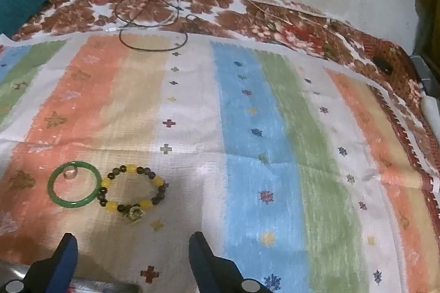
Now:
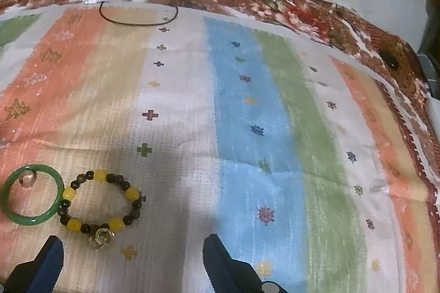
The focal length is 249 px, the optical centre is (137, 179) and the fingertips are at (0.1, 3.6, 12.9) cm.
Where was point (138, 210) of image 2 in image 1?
[163, 193]
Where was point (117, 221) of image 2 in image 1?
[146, 202]
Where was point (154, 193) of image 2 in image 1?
[175, 181]
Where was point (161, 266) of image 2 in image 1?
[183, 236]
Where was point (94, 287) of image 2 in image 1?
[129, 253]
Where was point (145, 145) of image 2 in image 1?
[166, 145]
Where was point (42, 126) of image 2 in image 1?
[79, 133]
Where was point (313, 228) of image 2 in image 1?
[308, 207]
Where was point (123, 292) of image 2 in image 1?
[153, 256]
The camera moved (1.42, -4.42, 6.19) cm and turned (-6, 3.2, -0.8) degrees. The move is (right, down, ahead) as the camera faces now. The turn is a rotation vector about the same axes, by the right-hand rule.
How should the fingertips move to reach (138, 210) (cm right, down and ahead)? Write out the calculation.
Match in image 1: (163, 193)
Lens distortion: small
Corrected for the turn = (163, 193) rotated by (6, -3.2, 0.8) degrees = (149, 167)
Parallax in y = 167 - 210 = -43 px
Pixels from centre = 167 - 179 = -12 px
Depth = (focal length * move down - pixels from centre * move ahead) / parallax = (249 * (-4.42) - (-12) * 6.19) / (-43) = (-1100.58 - (-74.28)) / (-43) = -1026.3 / (-43) = 23.9 cm
Right of the camera = (x - centre x) * depth / focal length = (138 - 137) * 23.9 / 249 = 0.1 cm
Down from the camera = (y - centre y) * depth / focal length = (210 - 179) * 23.9 / 249 = 3.0 cm
Offset = (right, down, depth) - fingertips = (0.1, 3.0, 23.9) - (0.1, 3.6, 12.9) = (0.0, -0.6, 11.0) cm
Between the fingers? no
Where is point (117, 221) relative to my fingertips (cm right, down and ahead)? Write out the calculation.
Match in image 1: (146, 202)
Lens distortion: small
Corrected for the turn = (146, 202) rotated by (6, -3.2, 0.8) degrees = (132, 176)
Parallax in y = 176 - 221 = -45 px
Pixels from centre = 176 - 179 = -3 px
Depth = (focal length * move down - pixels from centre * move ahead) / parallax = (249 * (-4.42) - (-3) * 6.19) / (-45) = (-1100.58 - (-18.57)) / (-45) = -1082.01 / (-45) = 24.0 cm
Right of the camera = (x - centre x) * depth / focal length = (117 - 137) * 24.0 / 249 = -1.9 cm
Down from the camera = (y - centre y) * depth / focal length = (221 - 179) * 24.0 / 249 = 4.0 cm
Offset = (right, down, depth) - fingertips = (-1.9, 4.0, 24.0) - (0.1, 3.6, 12.9) = (-2.0, 0.4, 11.1) cm
Between the fingers? no
